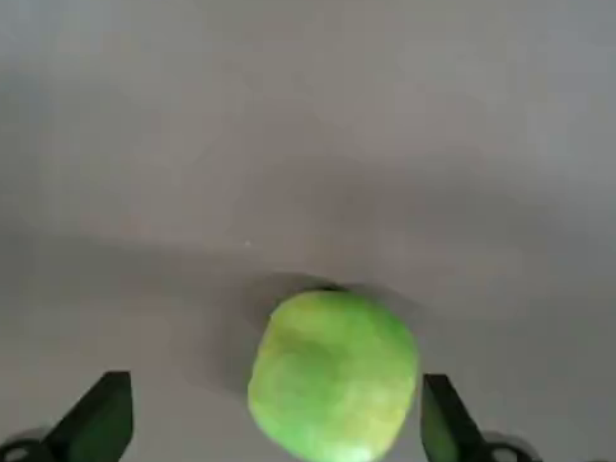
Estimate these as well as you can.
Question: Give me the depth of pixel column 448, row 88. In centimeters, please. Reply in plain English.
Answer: The depth of pixel column 448, row 88 is 24.5 centimeters.

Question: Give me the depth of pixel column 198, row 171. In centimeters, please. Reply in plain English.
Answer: The depth of pixel column 198, row 171 is 24.8 centimeters.

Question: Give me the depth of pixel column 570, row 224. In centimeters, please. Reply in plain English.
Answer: The depth of pixel column 570, row 224 is 26.7 centimeters.

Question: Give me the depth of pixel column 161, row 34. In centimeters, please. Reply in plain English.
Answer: The depth of pixel column 161, row 34 is 23.0 centimeters.

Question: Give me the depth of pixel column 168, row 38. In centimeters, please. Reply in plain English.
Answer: The depth of pixel column 168, row 38 is 23.0 centimeters.

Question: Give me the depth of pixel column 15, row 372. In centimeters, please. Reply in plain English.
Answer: The depth of pixel column 15, row 372 is 27.0 centimeters.

